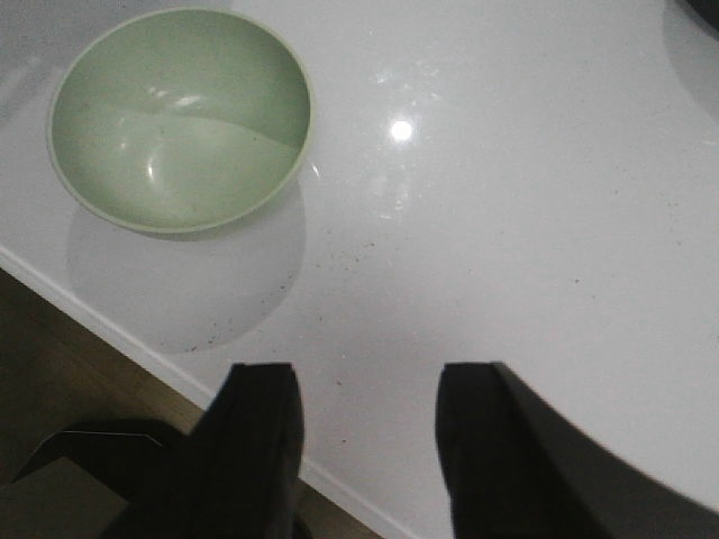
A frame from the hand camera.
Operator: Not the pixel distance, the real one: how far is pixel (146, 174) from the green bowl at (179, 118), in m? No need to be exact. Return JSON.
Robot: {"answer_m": 0.04}
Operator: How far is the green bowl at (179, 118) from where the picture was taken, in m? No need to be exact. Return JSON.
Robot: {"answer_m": 0.34}
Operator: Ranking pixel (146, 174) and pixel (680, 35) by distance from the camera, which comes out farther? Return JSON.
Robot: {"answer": "pixel (680, 35)"}
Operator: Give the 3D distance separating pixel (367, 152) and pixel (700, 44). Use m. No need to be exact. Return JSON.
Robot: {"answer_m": 0.24}
